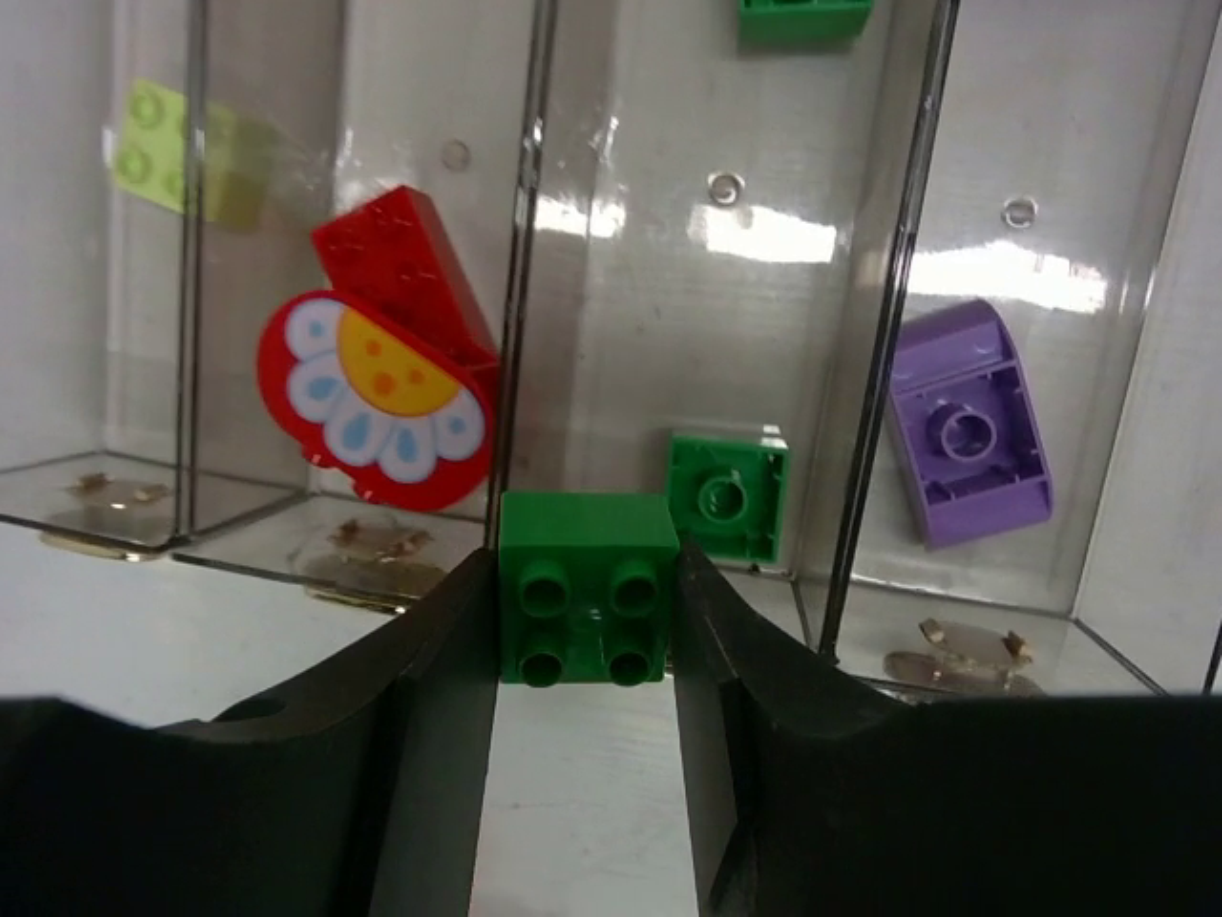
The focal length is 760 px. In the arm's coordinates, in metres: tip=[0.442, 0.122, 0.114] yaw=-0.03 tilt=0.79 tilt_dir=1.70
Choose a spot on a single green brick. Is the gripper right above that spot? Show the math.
Single green brick: at (585, 583)
Spot straight below the gripper: (588, 561)
Offset right in the image ≈ 0.002 m
Offset up in the image ≈ 0.000 m
Image right, in the arm's axes = (cos(yaw), sin(yaw)) = (cos(-0.03), sin(-0.03)) = (1.000, -0.030)
Image up, in the arm's axes = (-sin(yaw), cos(yaw)) = (0.030, 1.000)
Move = offset right · image right + offset up · image up = 0.002 · (1.000, -0.030) + 0.000 · (0.030, 1.000) = (0.002, 0.000) m
Target = tip + move = (0.442, 0.122) + (0.002, 0.000) = (0.444, 0.122) m
Length of the move = √(0.002² + 0.000²) = 0.002 m
Lined up (within 0.02 m)? 0.002 < 0.02, so yes
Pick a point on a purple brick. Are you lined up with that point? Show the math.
Purple brick: at (970, 421)
Spot straight below the gripper: (588, 561)
Offset right in the image ≈ 0.088 m
Offset up in the image ≈ 0.025 m
Image right, in the arm's axes = (cos(yaw), sin(yaw)) = (cos(-0.03), sin(-0.03)) = (1.000, -0.030)
Image up, in the arm's axes = (-sin(yaw), cos(yaw)) = (0.030, 1.000)
Move = offset right · image right + offset up · image up = 0.088 · (1.000, -0.030) + 0.025 · (0.030, 1.000) = (0.089, 0.022) m
Target = tip + move = (0.442, 0.122) + (0.089, 0.022) = (0.531, 0.144) m
Length of the move = √(0.089² + 0.022²) = 0.092 m
Lined up (within 0.02 m)? 0.092 ≥ 0.02, so no
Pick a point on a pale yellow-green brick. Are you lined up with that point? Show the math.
Pale yellow-green brick: at (163, 144)
Spot straight below the gripper: (588, 561)
Offset right in the image ≈ -0.133 m
Offset up in the image ≈ 0.105 m
Image right, in the arm's axes = (cos(yaw), sin(yaw)) = (cos(-0.03), sin(-0.03)) = (1.000, -0.030)
Image up, in the arm's axes = (-sin(yaw), cos(yaw)) = (0.030, 1.000)
Move = offset right · image right + offset up · image up = -0.133 · (1.000, -0.030) + 0.105 · (0.030, 1.000) = (-0.130, 0.109) m
Target = tip + move = (0.442, 0.122) + (-0.130, 0.109) = (0.312, 0.231) m
Length of the move = √((-0.130)² + 0.109²) = 0.170 m
Lined up (within 0.02 m)? 0.170 ≥ 0.02, so no
